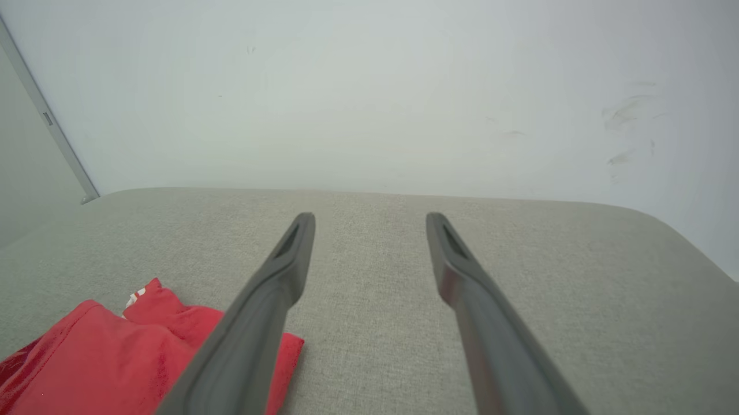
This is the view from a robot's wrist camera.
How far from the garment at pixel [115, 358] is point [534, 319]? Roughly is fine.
14 inches.

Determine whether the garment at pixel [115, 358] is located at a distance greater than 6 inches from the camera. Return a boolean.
True

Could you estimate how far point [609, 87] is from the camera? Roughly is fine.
19 inches.

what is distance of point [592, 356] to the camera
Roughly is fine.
9 inches.

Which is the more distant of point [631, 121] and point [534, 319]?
Point [631, 121].

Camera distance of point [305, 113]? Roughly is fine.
25 inches.

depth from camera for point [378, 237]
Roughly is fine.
15 inches.

